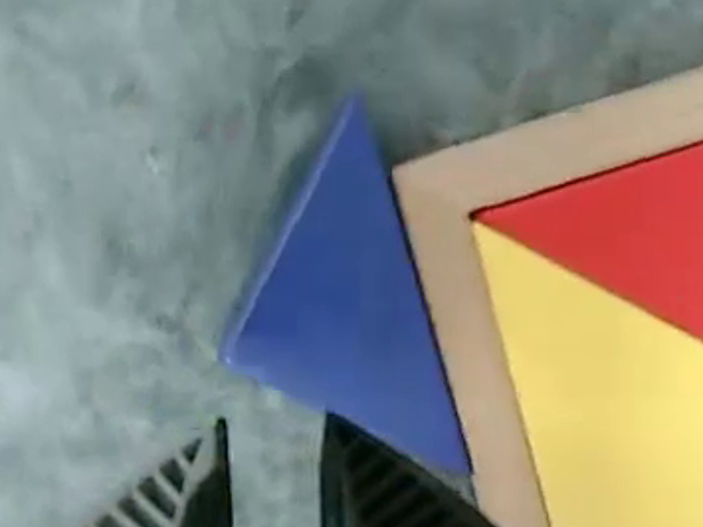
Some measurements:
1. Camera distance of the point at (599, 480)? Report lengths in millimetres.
152mm
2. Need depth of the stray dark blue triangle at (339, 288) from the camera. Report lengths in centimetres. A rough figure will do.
14cm
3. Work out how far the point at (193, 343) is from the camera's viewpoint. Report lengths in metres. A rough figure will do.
0.15m
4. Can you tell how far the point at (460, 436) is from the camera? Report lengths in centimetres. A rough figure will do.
15cm
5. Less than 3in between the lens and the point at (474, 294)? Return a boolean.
false
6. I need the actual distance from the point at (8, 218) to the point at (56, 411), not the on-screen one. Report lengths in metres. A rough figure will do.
0.03m
